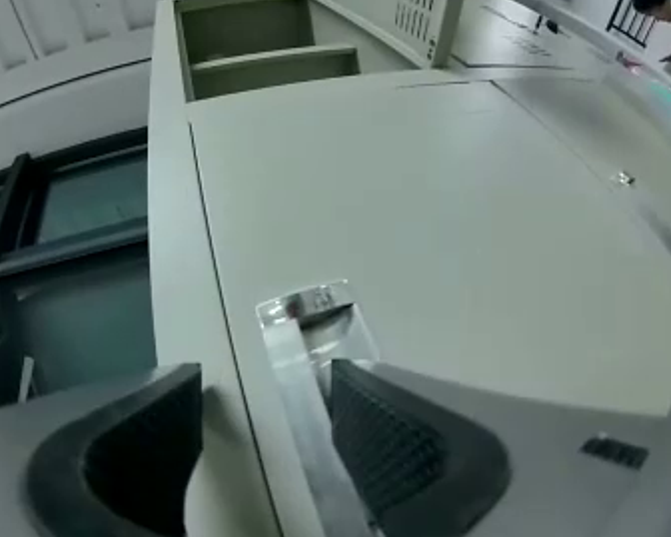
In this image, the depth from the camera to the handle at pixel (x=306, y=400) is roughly 11.3 cm.
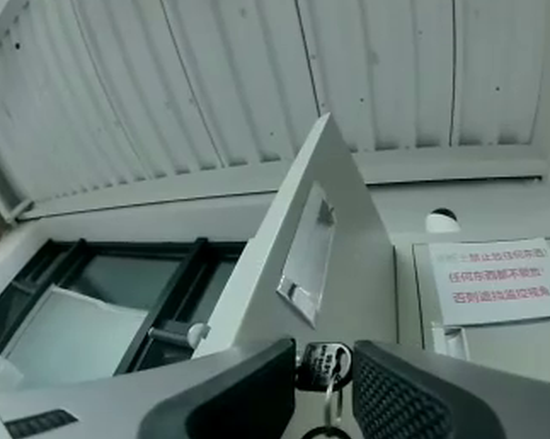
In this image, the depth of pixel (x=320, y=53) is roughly 112.1 cm.
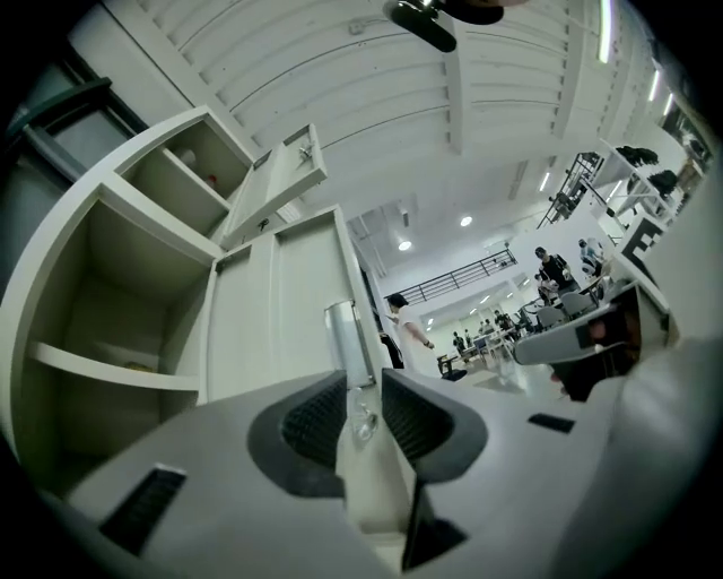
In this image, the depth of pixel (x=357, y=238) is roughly 540.7 cm.
